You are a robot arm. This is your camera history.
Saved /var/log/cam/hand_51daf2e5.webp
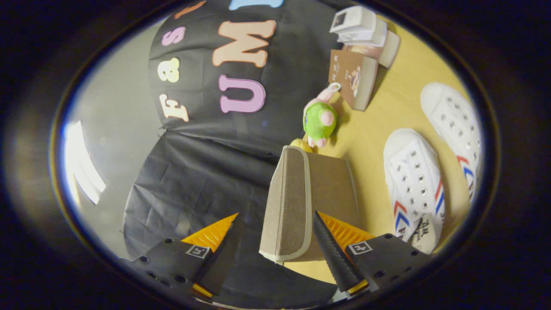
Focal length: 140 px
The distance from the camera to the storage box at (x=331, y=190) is 9.8 inches.
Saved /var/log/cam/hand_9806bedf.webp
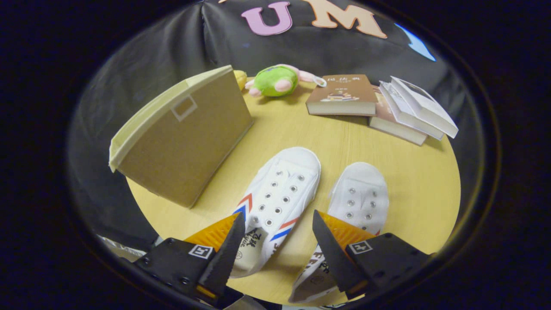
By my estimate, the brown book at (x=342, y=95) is 10.9 inches from the camera.
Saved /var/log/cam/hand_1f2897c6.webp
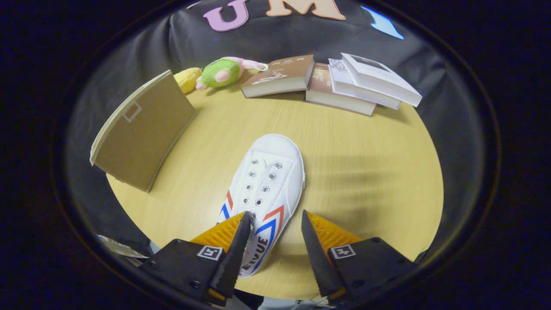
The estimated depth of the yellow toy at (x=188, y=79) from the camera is 14.2 inches.
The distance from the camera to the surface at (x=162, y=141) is 9.2 inches.
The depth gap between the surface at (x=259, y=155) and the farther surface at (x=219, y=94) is 6.7 inches.
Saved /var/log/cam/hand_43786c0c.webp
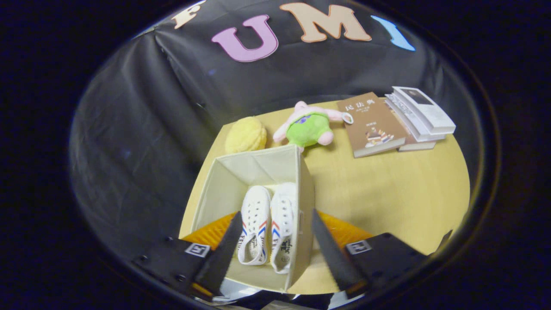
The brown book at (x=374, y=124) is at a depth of 13.1 inches.
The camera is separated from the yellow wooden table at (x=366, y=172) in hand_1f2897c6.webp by 8.0 inches.
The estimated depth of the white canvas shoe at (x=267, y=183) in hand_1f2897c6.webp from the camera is 6.6 inches.
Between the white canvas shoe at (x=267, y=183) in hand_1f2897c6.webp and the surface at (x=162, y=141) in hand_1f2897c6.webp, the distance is 10.6 inches.
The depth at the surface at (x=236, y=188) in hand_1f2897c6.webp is 6.7 inches.
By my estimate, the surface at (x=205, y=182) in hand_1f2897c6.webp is 8.7 inches from the camera.
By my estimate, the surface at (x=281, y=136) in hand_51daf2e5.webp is 40.8 inches from the camera.
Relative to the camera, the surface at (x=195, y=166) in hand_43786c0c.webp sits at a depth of 32.1 inches.
